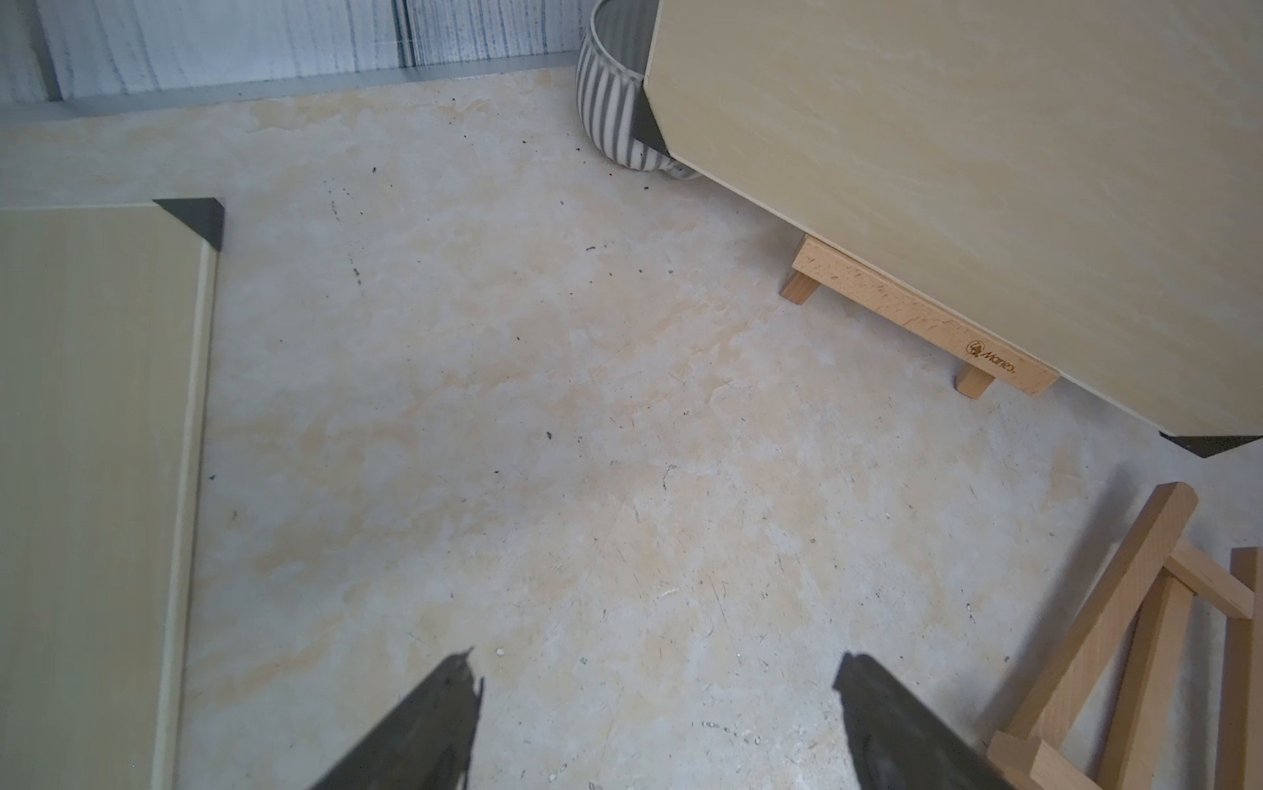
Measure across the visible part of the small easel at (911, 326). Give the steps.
Actual size ≈ 18.3 cm
Edge pixels: (792, 263), (1036, 393)
Size in pixels = √((1036 − 792)² + (393 − 263)²) = 276 px
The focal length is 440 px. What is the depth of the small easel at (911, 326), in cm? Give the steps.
Depth = focal length × actual size / size in pixels = 440 × 18.3 / 276 = 29.2 cm
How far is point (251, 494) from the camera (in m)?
0.23
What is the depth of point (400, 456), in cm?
25.4
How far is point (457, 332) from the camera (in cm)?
28.5
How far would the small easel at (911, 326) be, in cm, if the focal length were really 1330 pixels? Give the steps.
Depth = focal length × actual size / size in pixels = 1330 × 18.3 / 276 = 88.2 cm
